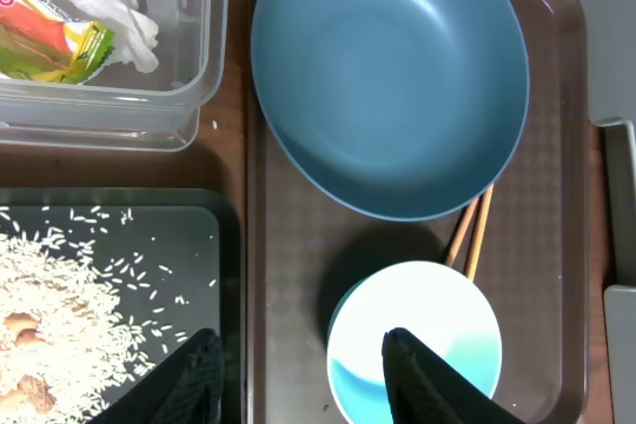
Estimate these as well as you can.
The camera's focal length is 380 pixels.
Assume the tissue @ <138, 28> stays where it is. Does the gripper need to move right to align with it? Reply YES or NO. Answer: NO.
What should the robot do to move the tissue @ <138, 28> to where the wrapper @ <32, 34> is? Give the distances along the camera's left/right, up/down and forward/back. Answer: 0.038 meters left, 0.016 meters down, 0.028 meters back.
